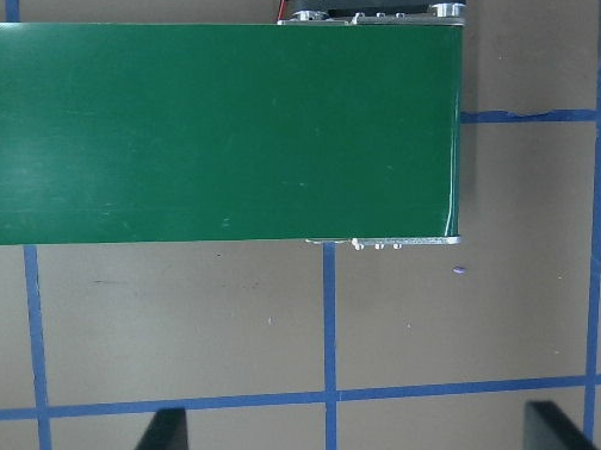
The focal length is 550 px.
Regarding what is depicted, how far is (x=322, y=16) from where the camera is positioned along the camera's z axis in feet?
1.299

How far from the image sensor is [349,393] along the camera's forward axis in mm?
491

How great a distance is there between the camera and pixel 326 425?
1.622 feet

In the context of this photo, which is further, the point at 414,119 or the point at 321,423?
the point at 321,423

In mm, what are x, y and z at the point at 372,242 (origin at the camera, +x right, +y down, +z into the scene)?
(53, 13, 405)

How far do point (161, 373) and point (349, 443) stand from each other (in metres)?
0.178

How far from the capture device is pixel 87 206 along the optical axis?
1.259ft

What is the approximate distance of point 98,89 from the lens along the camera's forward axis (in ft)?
1.227

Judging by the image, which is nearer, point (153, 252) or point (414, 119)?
point (414, 119)

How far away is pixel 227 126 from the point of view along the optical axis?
38.2 cm

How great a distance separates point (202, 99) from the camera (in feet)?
1.241

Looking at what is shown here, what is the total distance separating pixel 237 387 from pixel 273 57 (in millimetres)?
281

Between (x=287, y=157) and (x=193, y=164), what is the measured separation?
0.066 metres

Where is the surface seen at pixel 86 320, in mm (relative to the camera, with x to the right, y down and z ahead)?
(-179, 80, 467)

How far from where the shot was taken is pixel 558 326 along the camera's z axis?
19.43 inches

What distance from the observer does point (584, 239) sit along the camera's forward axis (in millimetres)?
483

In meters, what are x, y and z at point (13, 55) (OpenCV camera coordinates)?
(-0.191, -0.113, 0.367)

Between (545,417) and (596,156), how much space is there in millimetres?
406

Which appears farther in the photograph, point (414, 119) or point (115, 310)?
point (115, 310)

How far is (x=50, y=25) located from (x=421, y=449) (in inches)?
17.97

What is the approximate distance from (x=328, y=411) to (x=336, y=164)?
0.232 metres
